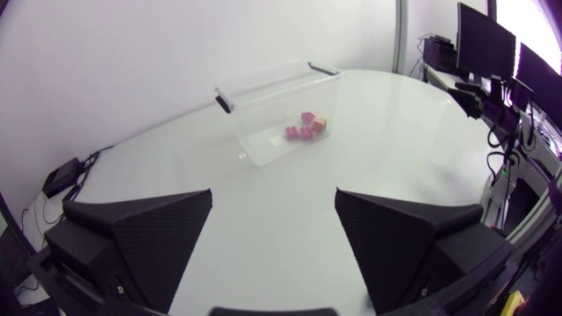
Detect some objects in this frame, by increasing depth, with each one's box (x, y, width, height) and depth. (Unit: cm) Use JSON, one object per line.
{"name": "clear plastic box", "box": [216, 61, 127, 105], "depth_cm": 39.5}
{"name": "red cube", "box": [301, 112, 14, 13], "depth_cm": 44.9}
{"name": "red cube", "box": [285, 126, 14, 14], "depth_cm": 45.6}
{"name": "red cube", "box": [299, 126, 14, 14], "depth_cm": 47.9}
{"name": "red cube", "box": [311, 118, 16, 15], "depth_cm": 48.5}

